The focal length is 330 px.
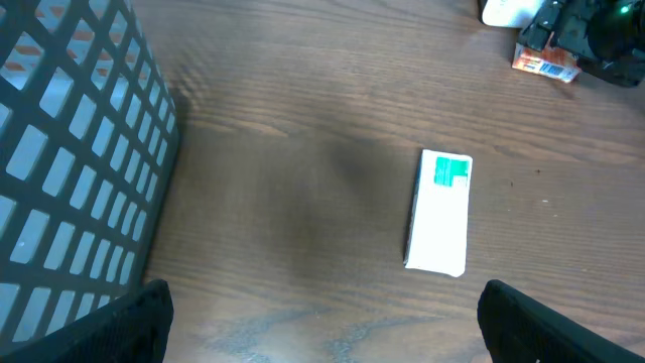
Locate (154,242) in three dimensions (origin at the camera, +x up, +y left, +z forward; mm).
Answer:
(-60, 168, 321)

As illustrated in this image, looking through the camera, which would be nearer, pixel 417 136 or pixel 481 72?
pixel 417 136

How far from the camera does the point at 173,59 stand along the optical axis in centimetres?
41.4

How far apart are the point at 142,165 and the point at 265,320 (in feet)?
0.568

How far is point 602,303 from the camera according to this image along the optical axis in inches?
12.31

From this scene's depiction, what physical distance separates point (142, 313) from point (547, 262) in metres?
0.367

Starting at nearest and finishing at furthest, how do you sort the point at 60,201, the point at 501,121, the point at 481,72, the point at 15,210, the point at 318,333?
the point at 15,210 < the point at 60,201 < the point at 318,333 < the point at 501,121 < the point at 481,72

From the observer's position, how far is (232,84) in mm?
401

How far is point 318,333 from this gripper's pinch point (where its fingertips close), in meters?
0.225

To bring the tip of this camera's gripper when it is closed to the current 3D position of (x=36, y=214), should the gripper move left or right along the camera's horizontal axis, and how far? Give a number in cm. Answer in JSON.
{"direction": "left", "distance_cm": 14.6}

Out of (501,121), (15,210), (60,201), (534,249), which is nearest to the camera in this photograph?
(15,210)

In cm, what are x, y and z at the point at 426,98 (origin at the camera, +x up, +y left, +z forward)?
(10.3, -12.6, 40.1)

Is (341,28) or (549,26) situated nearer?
(549,26)

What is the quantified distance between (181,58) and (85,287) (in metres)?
0.304

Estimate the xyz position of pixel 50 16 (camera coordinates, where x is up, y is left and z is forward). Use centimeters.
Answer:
(8.3, 13.7, 16.2)

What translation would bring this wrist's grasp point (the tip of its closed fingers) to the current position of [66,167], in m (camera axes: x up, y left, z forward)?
(0.042, 0.145, 0.087)

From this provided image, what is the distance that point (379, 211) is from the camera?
1.125ft

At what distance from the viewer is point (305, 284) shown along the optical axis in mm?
312

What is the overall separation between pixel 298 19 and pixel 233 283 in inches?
13.84

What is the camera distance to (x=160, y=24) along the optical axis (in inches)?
17.21

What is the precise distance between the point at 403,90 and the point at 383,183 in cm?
13.0

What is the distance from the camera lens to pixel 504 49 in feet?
1.433

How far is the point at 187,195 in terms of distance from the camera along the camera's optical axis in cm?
34.2

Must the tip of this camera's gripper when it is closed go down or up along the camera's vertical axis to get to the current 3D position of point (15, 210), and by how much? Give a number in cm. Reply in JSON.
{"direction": "up", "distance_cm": 2.0}

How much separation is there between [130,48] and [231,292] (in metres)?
0.220

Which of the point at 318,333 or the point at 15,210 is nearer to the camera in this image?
the point at 15,210

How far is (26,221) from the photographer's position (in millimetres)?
161
